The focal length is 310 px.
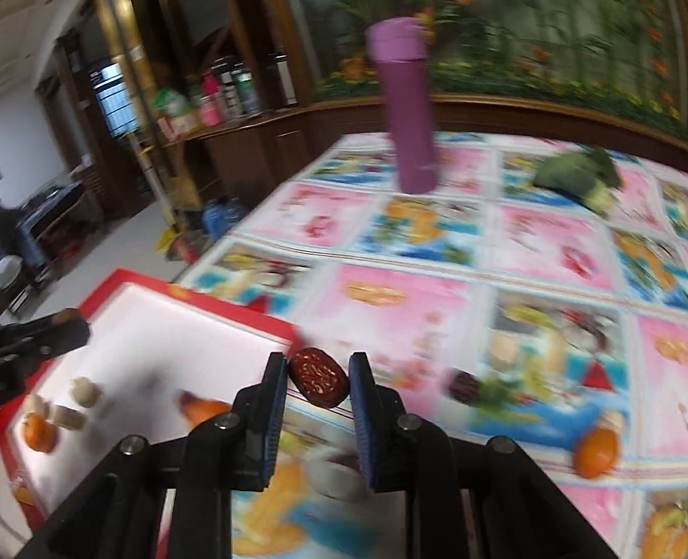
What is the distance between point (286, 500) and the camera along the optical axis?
14.7 centimetres

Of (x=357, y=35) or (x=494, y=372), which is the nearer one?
(x=494, y=372)

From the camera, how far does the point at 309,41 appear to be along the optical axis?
3.668 feet

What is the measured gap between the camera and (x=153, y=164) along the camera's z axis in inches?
72.56

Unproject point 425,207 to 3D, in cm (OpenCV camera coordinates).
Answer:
(9.9, -8.6, 36.2)

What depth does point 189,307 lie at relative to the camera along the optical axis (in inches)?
10.64

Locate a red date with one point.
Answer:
(319, 378)

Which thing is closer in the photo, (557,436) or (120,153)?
(557,436)

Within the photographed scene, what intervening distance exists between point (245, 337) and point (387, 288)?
126mm

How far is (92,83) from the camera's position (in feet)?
6.584

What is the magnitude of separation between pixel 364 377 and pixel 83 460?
246 millimetres

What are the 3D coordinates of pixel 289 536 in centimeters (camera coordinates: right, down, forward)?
(-2.6, 14.2, 12.9)

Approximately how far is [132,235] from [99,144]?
3.887 ft

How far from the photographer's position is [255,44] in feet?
3.841

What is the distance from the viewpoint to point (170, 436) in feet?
0.581

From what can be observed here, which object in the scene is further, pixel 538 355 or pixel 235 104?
pixel 235 104

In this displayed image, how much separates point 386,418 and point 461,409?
0.120 metres

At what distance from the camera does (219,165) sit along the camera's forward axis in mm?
1546
